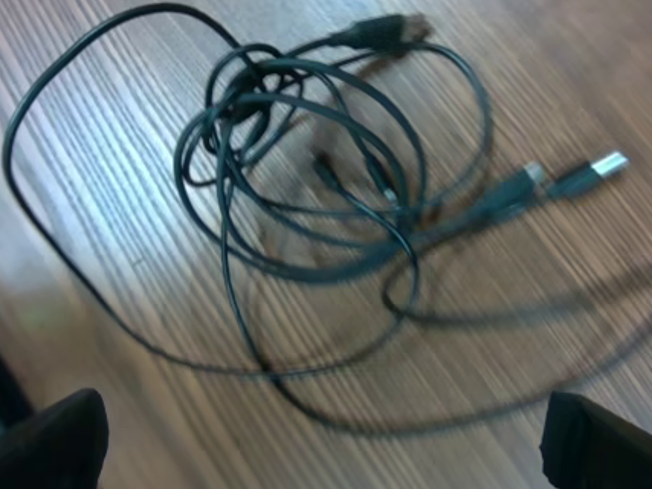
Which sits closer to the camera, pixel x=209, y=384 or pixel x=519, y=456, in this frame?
pixel x=519, y=456
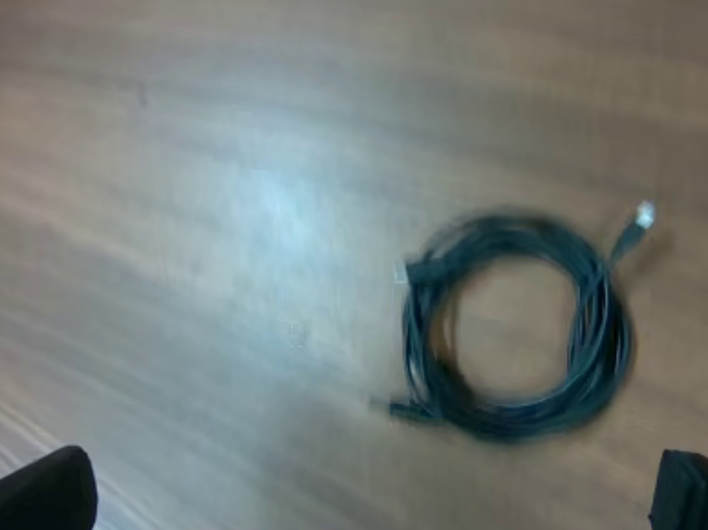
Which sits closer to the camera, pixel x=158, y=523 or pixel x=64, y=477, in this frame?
pixel x=64, y=477
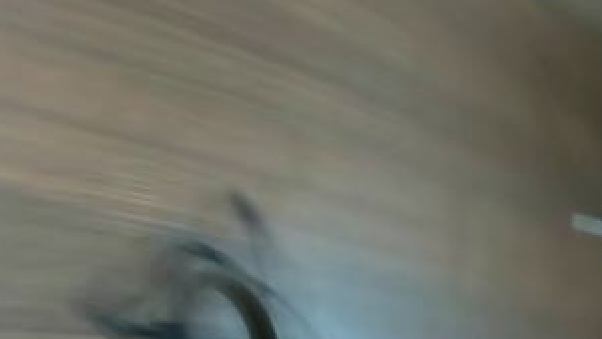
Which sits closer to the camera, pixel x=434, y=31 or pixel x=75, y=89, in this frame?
pixel x=75, y=89
